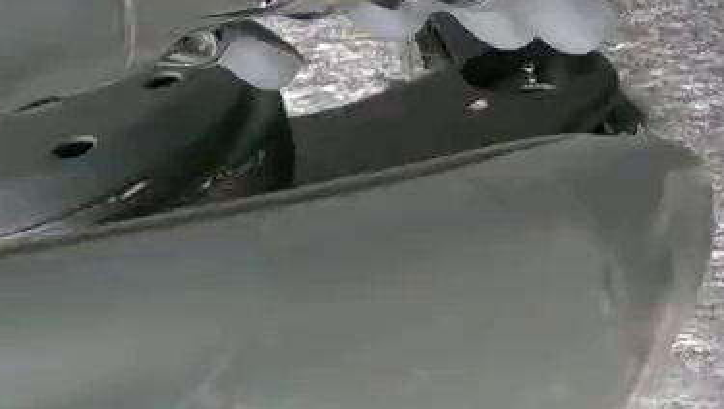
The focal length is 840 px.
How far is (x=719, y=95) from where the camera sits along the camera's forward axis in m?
0.65

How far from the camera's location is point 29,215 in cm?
17.1

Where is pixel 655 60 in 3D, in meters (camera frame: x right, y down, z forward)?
(0.230, -0.112, 0.656)

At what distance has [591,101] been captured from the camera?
10.67 inches

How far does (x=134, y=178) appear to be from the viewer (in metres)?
0.17

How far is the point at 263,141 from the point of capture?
0.20 metres

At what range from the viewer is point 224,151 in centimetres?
18.6

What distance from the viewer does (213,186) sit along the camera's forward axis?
7.11 inches

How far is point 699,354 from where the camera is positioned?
782 mm

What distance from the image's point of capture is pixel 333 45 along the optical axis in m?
0.76

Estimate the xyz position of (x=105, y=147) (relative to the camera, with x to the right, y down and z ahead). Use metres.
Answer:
(-0.055, -0.012, 0.183)
